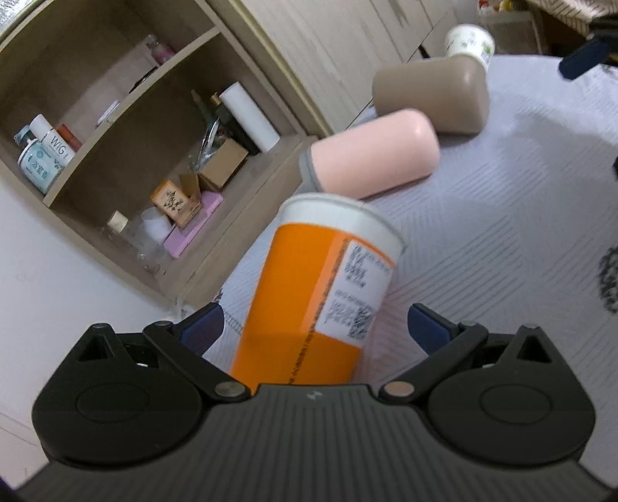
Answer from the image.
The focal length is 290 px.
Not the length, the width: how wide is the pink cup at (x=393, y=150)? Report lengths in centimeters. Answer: I'd estimate 6 cm.
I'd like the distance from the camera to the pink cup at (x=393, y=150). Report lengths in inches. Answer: Around 8 in.
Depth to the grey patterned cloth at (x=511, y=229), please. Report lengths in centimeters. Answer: 16 cm or so.
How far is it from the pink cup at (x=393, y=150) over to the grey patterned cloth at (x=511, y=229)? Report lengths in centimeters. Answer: Around 11 cm, point to point.
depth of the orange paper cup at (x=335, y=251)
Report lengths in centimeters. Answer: Around 14 cm.
